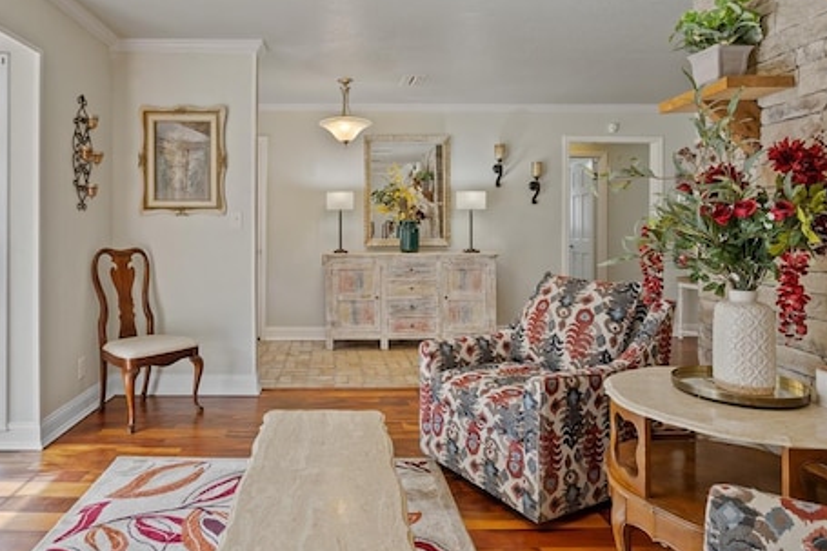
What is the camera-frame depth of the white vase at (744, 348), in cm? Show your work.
Edges: (745, 290), (744, 394)
Real span parallel to the image plane ≈ 29.9 cm
Span in pixels = √((745 - 744)² + (394 - 290)²) = 104 px
Focal length ≈ 560 px
Distance from the camera = focal length × real span / span in pixels = 560 × 29.9 / 104 = 161.0 cm
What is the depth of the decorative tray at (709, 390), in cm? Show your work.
Edges: (672, 381), (812, 395)
Real span parallel to the image plane ≈ 40.9 cm
Span in pixels = √((812 - 672)² + (395 - 381)²) = 141 px
Distance from the camera = focal length × real span / span in pixels = 560 × 40.9 / 141 = 162.4 cm
